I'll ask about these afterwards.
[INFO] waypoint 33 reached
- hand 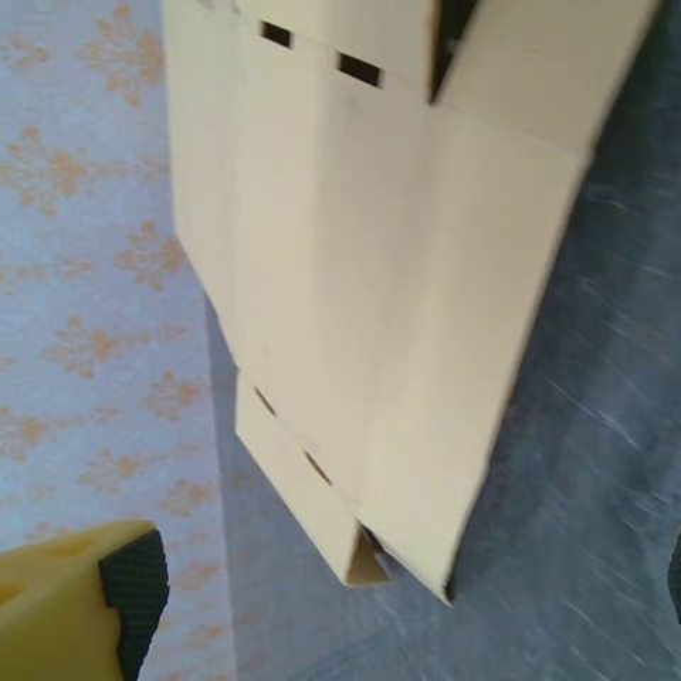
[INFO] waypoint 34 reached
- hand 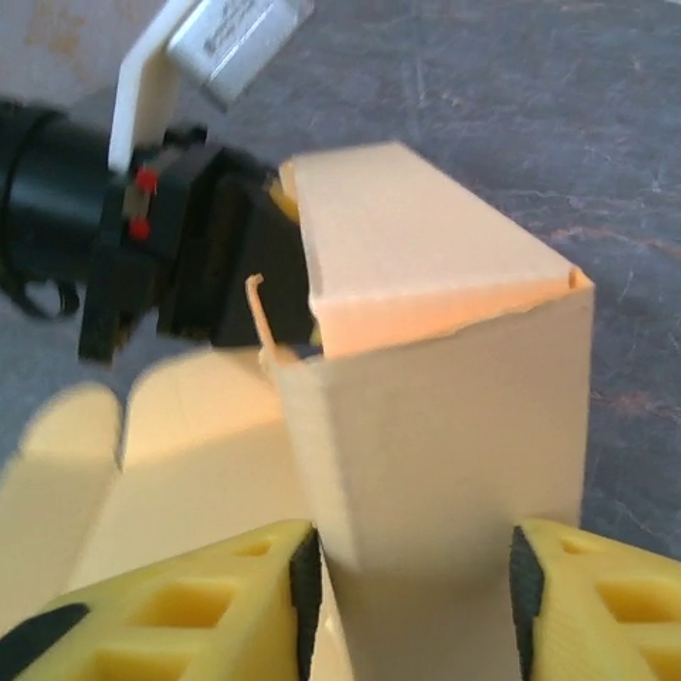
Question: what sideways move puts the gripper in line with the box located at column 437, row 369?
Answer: right 0.003 m

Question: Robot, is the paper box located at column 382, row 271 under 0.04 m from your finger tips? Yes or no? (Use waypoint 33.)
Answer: no

